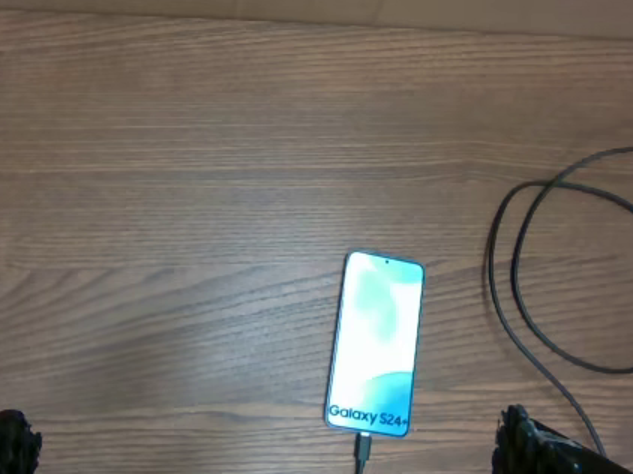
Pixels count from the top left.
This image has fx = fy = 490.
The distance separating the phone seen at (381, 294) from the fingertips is 365mm.
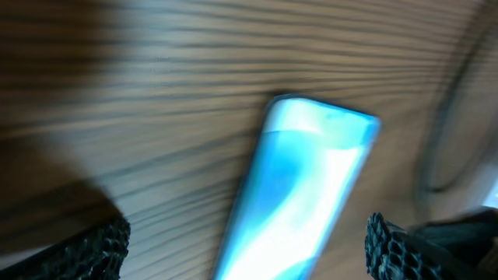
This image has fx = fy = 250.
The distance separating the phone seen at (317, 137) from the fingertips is 57mm.
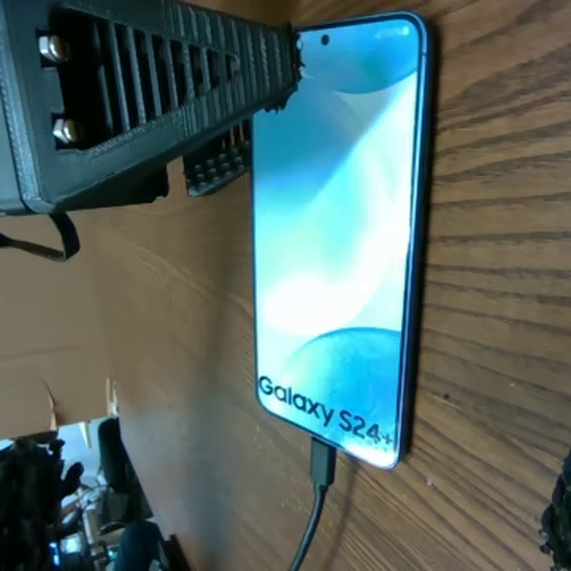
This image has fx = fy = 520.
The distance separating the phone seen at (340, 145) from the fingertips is 121mm.
